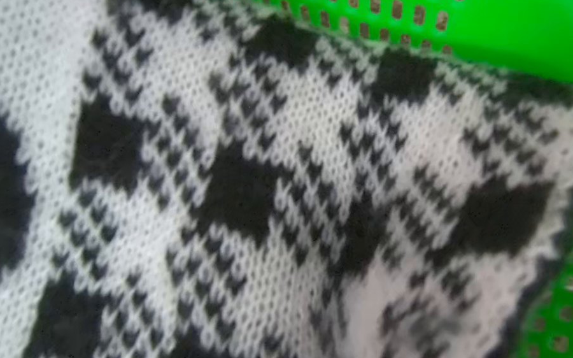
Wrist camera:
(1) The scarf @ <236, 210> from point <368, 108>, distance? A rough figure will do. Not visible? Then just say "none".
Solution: 5 centimeters
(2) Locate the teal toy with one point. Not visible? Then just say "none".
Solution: none
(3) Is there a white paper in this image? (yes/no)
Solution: No
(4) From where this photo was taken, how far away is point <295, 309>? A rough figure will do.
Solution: 12 centimeters
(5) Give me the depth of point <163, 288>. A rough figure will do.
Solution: 13 centimeters
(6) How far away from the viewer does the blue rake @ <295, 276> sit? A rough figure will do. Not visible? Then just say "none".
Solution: none
